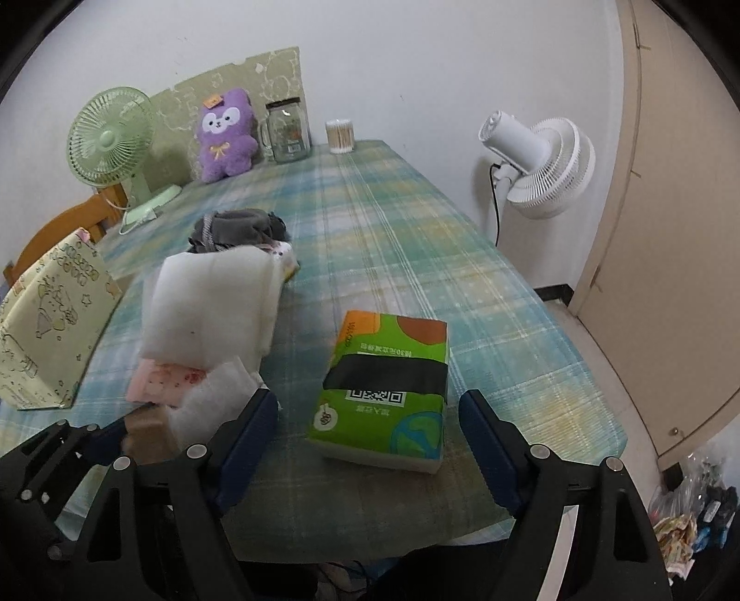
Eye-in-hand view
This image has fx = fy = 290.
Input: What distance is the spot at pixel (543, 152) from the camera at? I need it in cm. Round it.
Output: 47
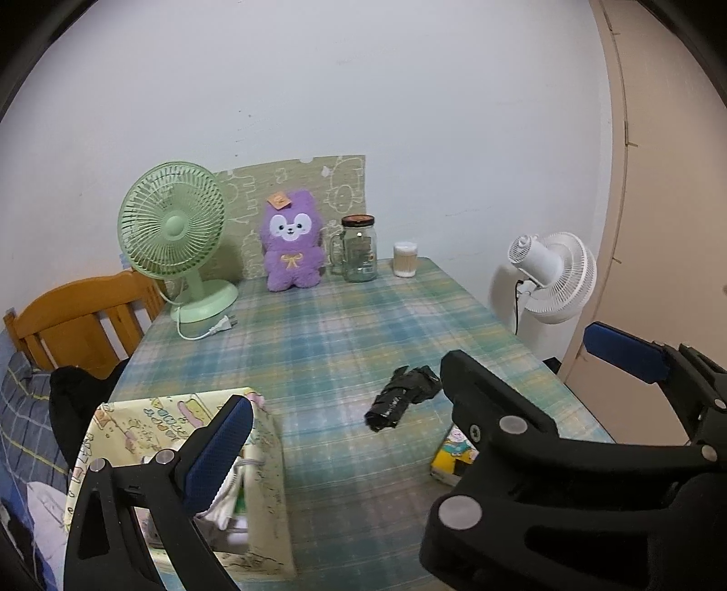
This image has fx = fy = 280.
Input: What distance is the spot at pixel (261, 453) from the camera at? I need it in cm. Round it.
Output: 18
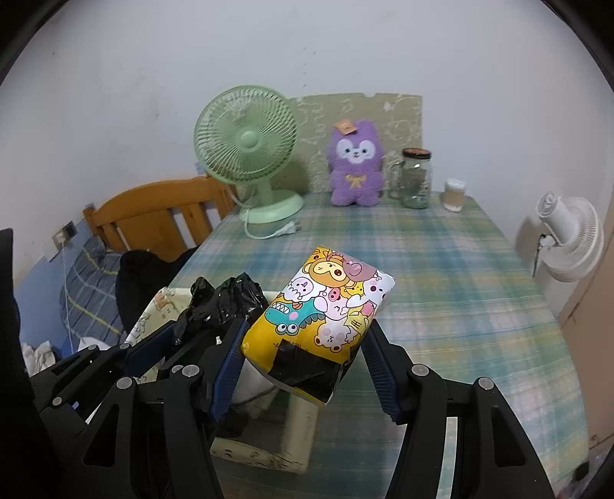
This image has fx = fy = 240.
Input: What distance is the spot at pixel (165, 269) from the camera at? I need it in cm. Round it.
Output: 81
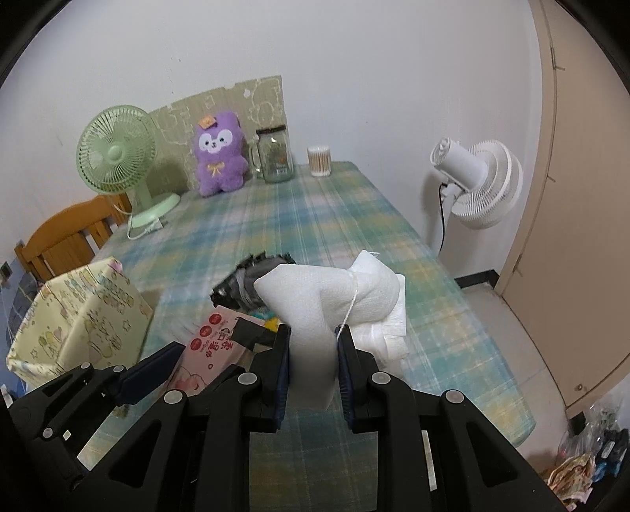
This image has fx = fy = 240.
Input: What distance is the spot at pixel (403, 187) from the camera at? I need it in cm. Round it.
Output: 74
